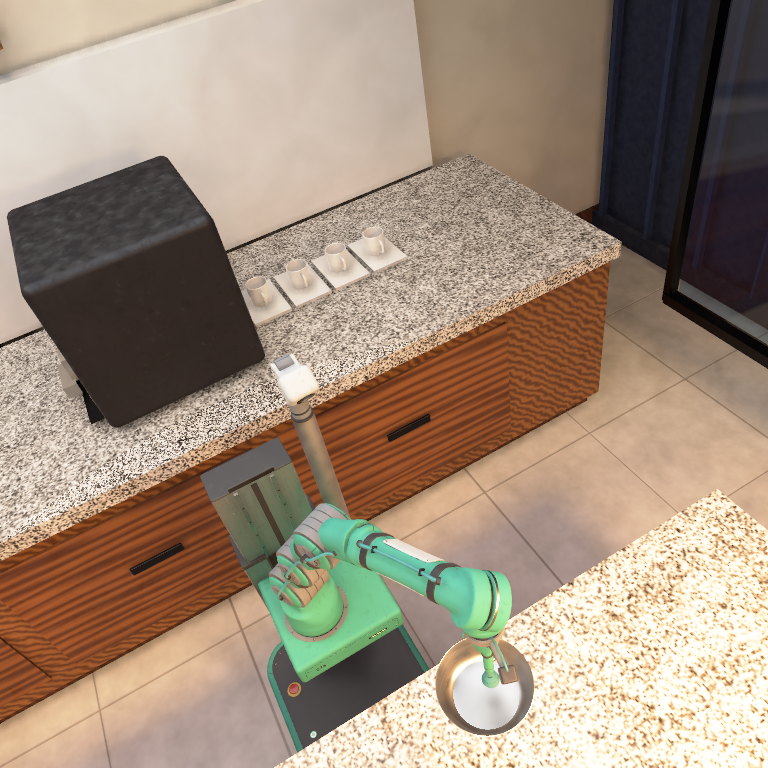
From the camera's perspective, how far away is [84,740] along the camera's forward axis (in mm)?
2482

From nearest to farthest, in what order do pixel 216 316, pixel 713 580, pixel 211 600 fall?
pixel 713 580 → pixel 216 316 → pixel 211 600

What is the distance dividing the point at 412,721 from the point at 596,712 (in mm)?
403

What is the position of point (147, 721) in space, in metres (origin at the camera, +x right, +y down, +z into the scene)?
(-0.899, 1.283, 2.495)

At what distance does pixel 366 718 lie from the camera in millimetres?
1494

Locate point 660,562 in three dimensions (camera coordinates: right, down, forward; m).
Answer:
(0.693, 0.447, 1.645)

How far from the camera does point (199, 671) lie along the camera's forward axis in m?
2.60

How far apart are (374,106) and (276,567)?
2245 mm

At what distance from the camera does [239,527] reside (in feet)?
5.53

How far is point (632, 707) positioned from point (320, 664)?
740mm

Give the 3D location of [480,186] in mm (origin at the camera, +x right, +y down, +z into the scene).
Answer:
(459, -938, 3119)

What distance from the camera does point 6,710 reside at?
99.46 inches

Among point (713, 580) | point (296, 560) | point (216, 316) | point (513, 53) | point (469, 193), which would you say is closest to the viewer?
point (296, 560)

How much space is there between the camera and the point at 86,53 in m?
2.42

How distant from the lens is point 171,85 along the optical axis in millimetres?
2569

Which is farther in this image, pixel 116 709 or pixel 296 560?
pixel 116 709

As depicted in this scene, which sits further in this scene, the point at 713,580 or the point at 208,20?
the point at 208,20

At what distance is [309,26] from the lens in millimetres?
2687

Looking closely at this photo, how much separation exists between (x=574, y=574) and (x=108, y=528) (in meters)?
1.77

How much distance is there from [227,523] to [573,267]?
167.3cm

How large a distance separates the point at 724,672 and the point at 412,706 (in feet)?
2.27

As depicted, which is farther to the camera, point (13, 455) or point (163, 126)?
point (163, 126)

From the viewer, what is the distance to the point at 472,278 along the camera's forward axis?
8.571ft
